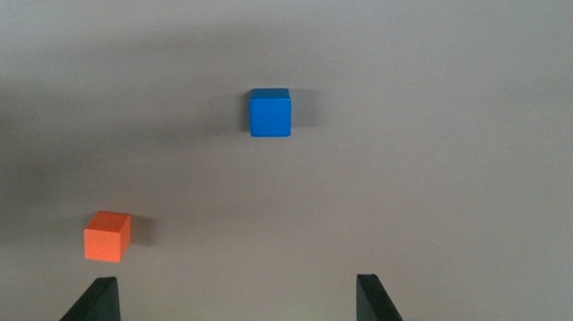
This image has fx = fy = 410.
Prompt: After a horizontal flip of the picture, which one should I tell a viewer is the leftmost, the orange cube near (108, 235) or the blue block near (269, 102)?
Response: The blue block

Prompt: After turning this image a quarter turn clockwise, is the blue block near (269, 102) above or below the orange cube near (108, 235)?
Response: Below

